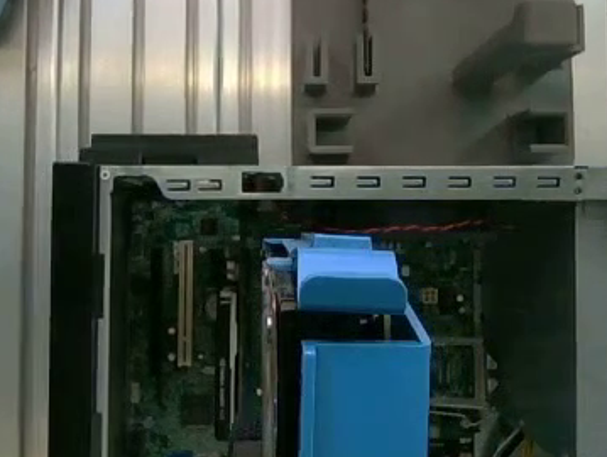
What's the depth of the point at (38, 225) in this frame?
Approximately 48.7 centimeters.

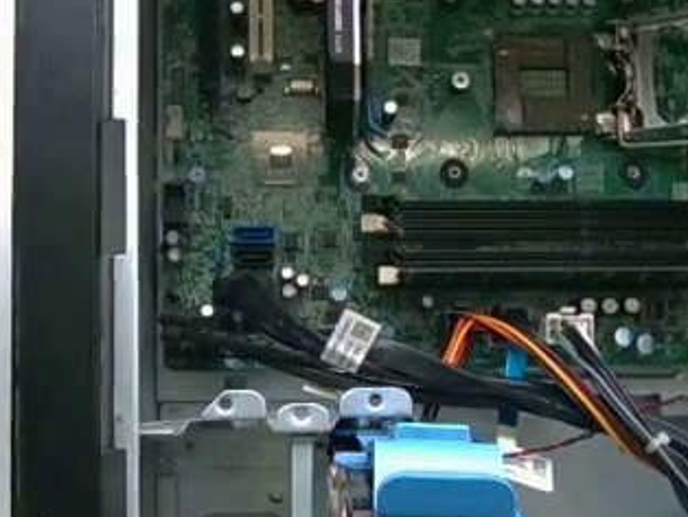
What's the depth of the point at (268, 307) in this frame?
Approximately 29.7 centimeters.

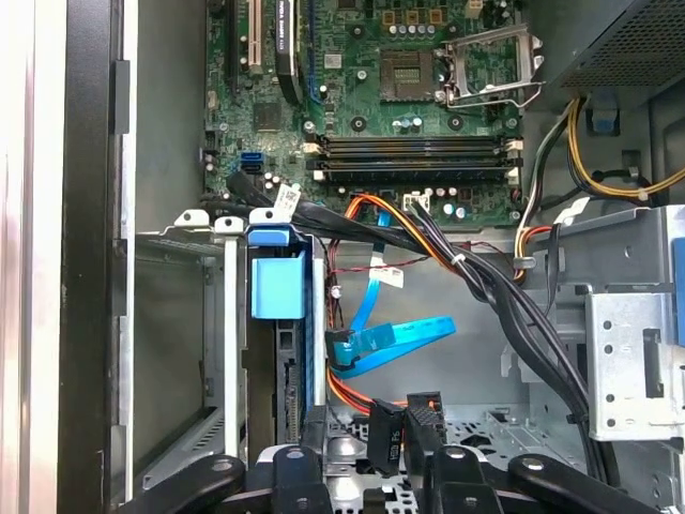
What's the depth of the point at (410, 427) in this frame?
Approximately 13.8 centimeters.

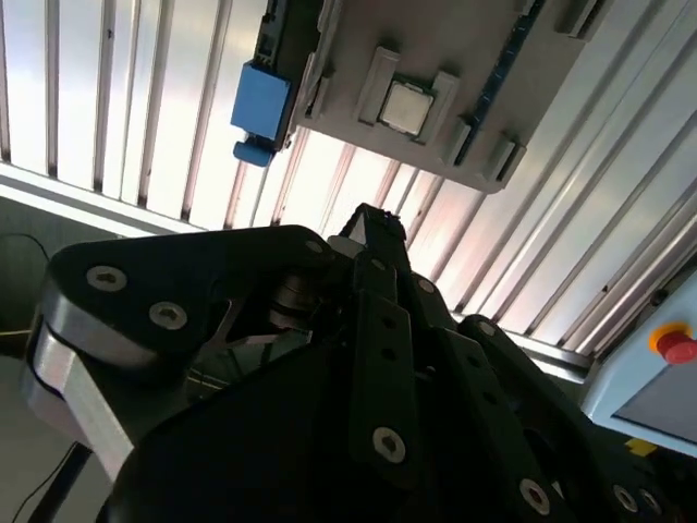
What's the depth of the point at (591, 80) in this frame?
Approximately 31.8 centimeters.

